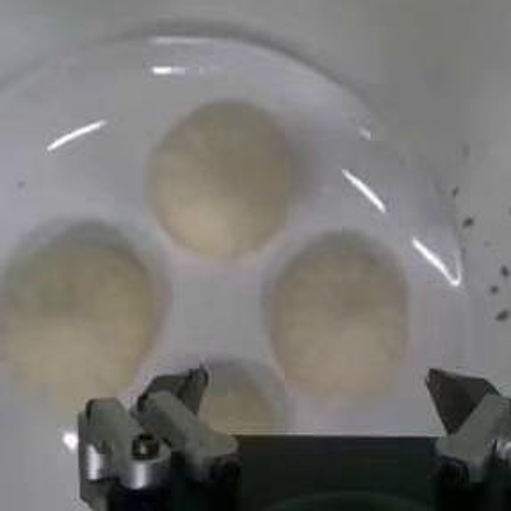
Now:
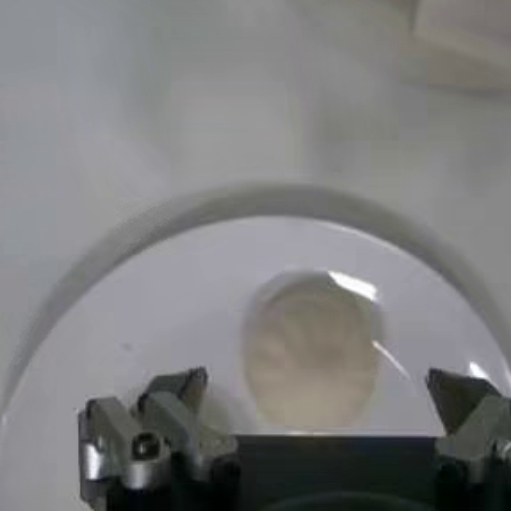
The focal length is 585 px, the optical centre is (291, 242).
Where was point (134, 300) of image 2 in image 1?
[25, 131]
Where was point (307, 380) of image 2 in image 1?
[221, 212]
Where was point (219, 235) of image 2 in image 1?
[112, 60]
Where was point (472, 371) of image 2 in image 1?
[391, 191]
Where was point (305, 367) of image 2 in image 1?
[218, 199]
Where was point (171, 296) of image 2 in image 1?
[66, 127]
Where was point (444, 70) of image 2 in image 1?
out of view
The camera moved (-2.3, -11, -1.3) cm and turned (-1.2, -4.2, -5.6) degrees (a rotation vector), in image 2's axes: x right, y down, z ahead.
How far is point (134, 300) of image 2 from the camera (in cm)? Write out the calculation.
Same point in image 1: (25, 131)
Lens distortion: small
Without the rotation = (25, 131) rotated by (1.2, 4.2, 5.6) degrees = (86, 99)
Disparity in y = 99 - 300 = -201 px
Pixels from centre = 99 - 242 = -143 px
Depth = (focal length * move down - pixels from centre * move ahead) / disparity = (585 * (-11) - (-143) * (-1.3)) / (-201) = (-6435 - 185.9) / (-201) = -6620.9 / (-201) = 32.9 cm
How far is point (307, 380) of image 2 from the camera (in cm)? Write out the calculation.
Same point in image 1: (221, 212)
Lens distortion: small
Without the rotation = (221, 212) rotated by (1.2, 4.2, 5.6) degrees = (268, 195)
Disparity in y = 195 - 380 = -185 px
Pixels from centre = 195 - 242 = -47 px
Depth = (focal length * move down - pixels from centre * move ahead) / disparity = (585 * (-11) - (-47) * (-1.3)) / (-185) = (-6435 - 61.1) / (-185) = -6496.1 / (-185) = 35.1 cm
